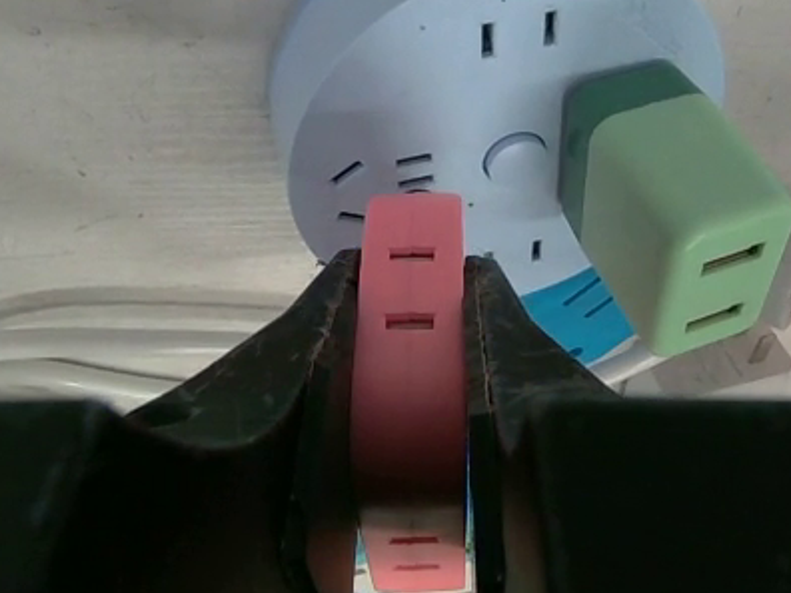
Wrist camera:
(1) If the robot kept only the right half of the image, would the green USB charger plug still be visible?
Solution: yes
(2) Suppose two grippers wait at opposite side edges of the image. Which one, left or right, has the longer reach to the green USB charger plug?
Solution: left
